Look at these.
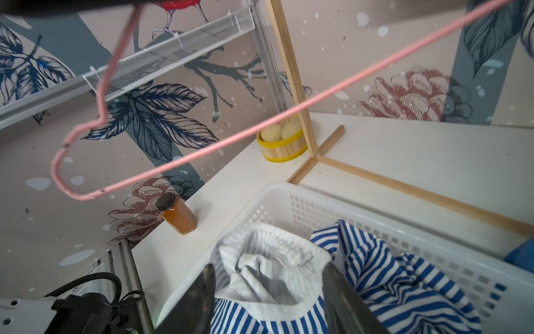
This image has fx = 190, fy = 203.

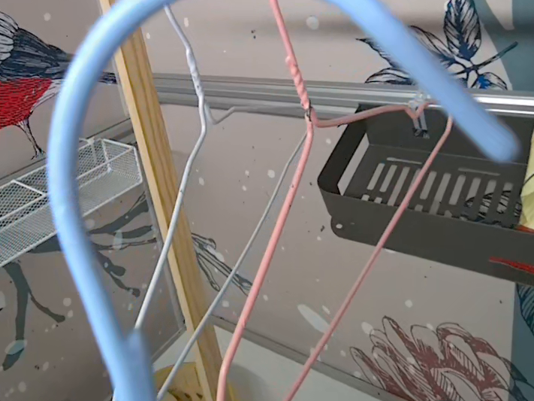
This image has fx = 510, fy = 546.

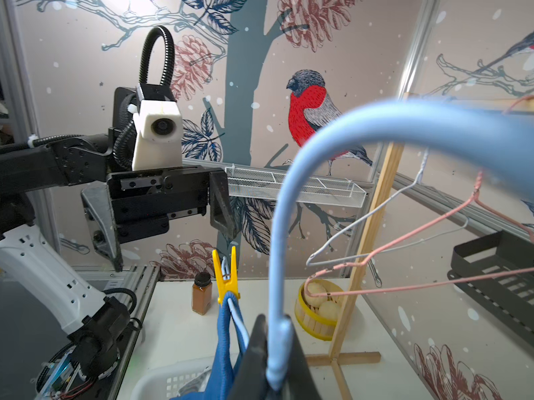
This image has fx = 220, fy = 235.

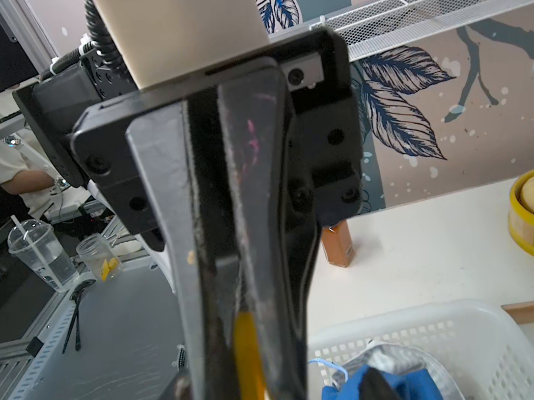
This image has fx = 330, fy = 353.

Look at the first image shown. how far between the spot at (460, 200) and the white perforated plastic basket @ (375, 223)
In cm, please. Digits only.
20.6

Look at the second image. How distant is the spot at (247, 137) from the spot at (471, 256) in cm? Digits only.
40.0

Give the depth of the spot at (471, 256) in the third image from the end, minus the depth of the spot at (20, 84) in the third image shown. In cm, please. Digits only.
-10.5

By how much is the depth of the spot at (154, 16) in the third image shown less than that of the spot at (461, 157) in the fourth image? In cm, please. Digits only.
16.0

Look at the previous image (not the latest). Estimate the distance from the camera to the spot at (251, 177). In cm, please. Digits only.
69.6

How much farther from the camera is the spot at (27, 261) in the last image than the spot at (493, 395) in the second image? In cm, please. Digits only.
12.2

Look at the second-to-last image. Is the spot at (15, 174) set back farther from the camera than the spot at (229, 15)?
No.

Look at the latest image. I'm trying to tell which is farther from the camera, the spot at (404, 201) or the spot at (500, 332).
spot at (404, 201)

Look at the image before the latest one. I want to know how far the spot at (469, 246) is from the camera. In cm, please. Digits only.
41.4

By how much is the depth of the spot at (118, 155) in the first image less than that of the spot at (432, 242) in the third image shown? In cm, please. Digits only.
11.8

